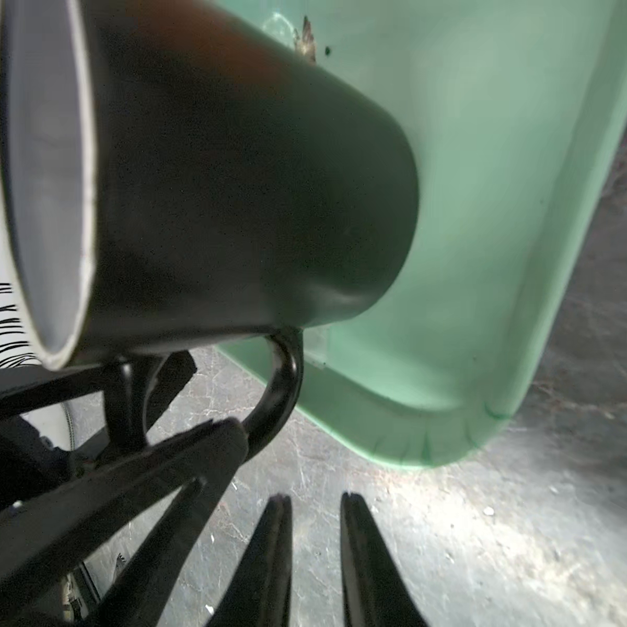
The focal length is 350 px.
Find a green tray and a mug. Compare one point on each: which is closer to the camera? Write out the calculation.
Green tray: at (505, 83), depth ≈ 9.7 cm
Mug: at (209, 179), depth ≈ 6.5 cm
Compare the depths: 6.5 < 9.7
Answer: mug
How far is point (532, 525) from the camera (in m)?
0.11
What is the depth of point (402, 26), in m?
0.12
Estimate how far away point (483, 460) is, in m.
0.11
